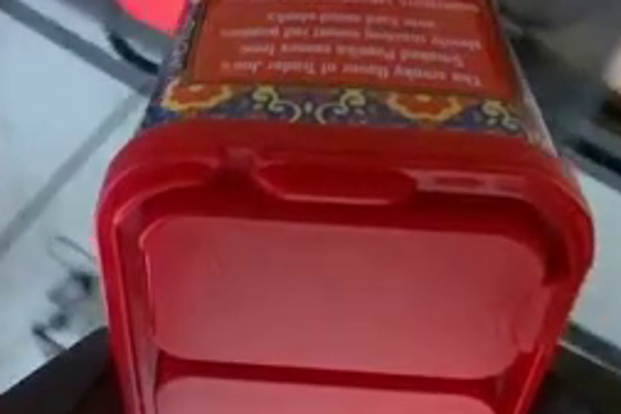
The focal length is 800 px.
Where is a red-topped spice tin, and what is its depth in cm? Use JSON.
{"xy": [338, 186], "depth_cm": 6.7}
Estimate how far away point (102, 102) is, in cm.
199.3
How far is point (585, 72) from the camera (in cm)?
24.8
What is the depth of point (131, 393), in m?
0.085
